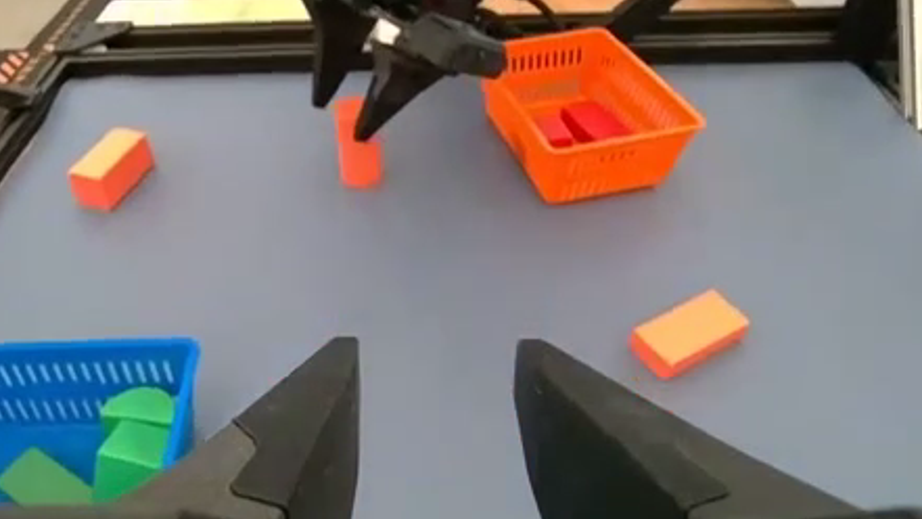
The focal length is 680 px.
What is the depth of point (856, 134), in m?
0.52
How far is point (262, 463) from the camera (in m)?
0.07
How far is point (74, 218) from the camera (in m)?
0.50
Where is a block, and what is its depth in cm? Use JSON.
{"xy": [699, 327], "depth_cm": 37.4}
